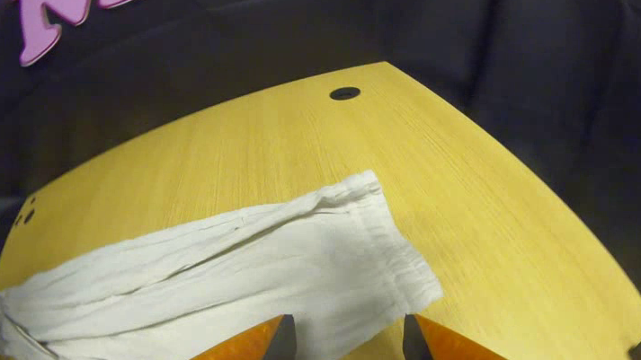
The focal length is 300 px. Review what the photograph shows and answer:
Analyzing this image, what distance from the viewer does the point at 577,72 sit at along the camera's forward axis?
336 mm

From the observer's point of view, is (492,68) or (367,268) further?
(492,68)

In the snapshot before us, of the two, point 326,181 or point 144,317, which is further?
point 326,181

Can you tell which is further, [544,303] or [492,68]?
[492,68]

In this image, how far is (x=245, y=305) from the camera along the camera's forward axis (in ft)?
0.662

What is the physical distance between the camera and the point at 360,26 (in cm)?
50.1

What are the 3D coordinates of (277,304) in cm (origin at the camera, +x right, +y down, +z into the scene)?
(-3.5, 10.7, 19.9)

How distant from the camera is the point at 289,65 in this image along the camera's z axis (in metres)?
0.535

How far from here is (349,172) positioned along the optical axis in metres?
0.304

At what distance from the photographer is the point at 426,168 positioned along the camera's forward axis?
0.289 m

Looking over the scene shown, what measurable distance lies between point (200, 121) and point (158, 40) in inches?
8.00

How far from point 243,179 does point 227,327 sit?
19.7 cm

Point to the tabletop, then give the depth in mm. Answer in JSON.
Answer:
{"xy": [344, 93], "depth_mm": 466}

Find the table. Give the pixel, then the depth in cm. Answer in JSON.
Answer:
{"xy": [520, 243], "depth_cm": 19.4}

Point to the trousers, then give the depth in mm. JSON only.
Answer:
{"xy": [206, 288], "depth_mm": 220}

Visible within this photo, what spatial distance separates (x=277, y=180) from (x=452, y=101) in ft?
1.678

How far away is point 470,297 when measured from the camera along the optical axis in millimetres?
171

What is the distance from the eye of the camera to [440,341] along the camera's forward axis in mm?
97

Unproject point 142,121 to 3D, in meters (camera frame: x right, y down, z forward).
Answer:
(-0.383, -0.145, 0.521)

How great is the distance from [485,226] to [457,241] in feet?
0.110
